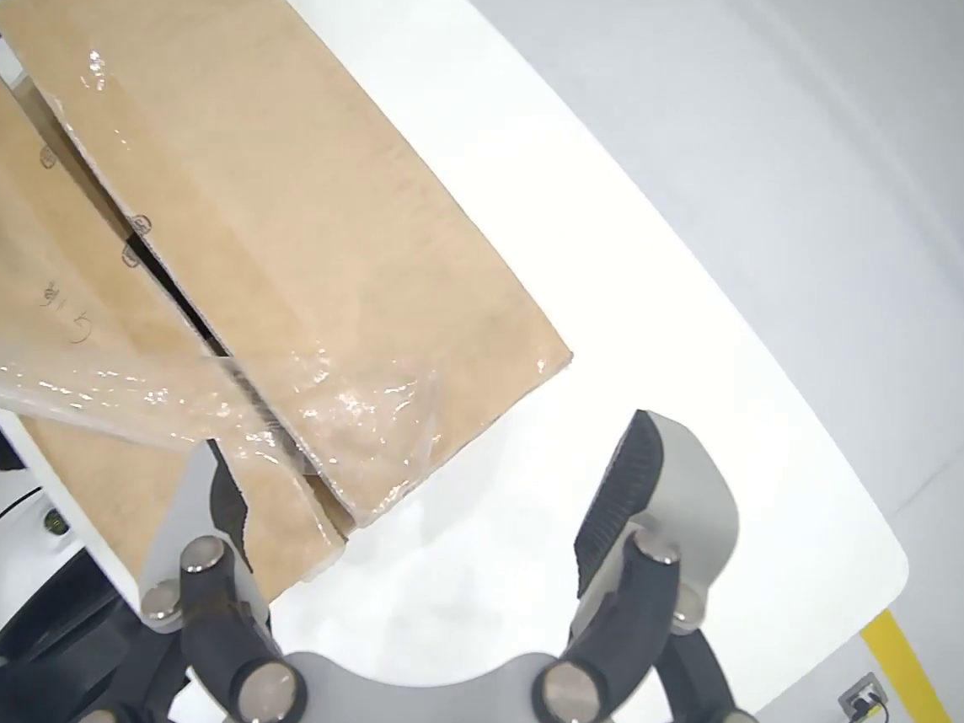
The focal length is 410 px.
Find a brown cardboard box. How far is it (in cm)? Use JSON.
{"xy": [310, 237], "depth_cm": 17.6}
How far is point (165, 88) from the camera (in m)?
0.17
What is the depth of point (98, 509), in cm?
19.9
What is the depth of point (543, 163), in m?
0.34
